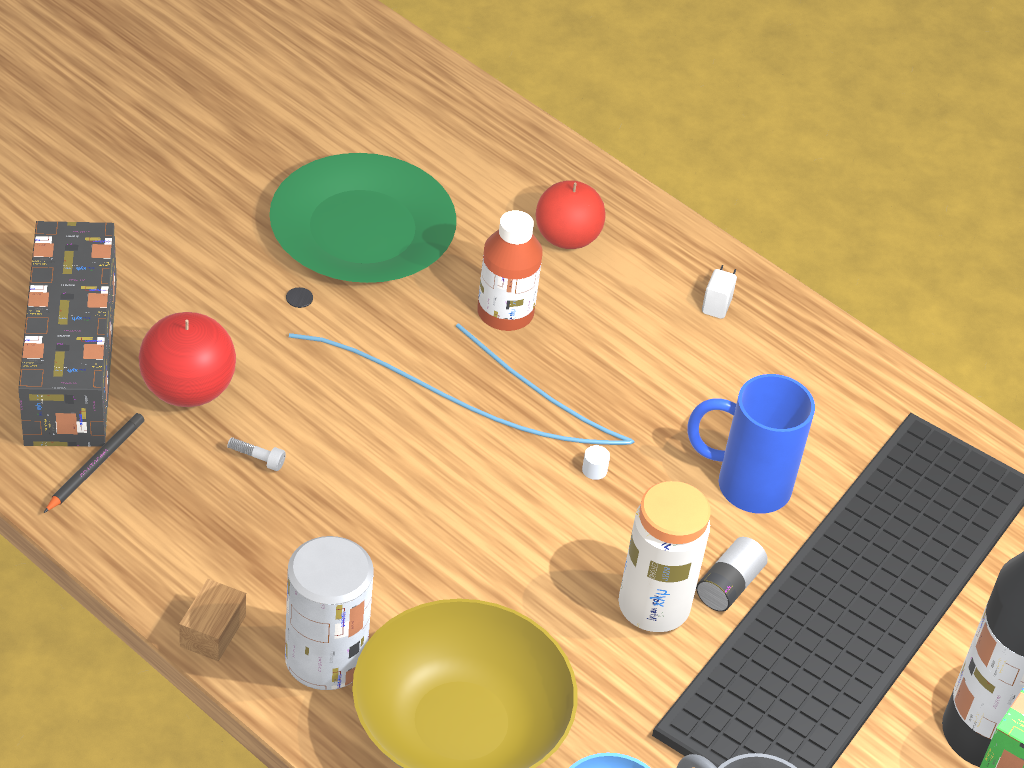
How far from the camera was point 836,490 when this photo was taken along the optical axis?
2.08 meters

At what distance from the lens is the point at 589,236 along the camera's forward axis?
2.23 m

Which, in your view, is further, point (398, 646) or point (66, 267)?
point (66, 267)

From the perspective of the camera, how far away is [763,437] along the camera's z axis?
1.98m

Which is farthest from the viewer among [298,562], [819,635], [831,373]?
[831,373]

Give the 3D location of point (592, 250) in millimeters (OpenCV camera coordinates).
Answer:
(77, -127, 2257)

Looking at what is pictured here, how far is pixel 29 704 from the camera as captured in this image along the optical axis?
2578 mm

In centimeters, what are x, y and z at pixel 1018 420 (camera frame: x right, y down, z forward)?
(64.1, 4.6, 299.6)

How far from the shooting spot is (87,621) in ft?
8.72

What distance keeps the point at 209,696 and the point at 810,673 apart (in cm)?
48.5

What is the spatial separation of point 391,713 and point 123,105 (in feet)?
2.51

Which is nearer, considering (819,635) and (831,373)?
(819,635)

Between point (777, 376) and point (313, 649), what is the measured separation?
0.47m

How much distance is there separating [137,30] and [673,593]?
2.920 feet

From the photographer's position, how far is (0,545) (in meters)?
2.72

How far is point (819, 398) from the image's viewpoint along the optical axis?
7.066 feet

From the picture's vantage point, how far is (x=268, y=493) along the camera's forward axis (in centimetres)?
202.1

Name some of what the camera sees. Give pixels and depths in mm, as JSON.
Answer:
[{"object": "bottle", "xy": [510, 273], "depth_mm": 2121}, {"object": "coin", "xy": [299, 297], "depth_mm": 2177}]
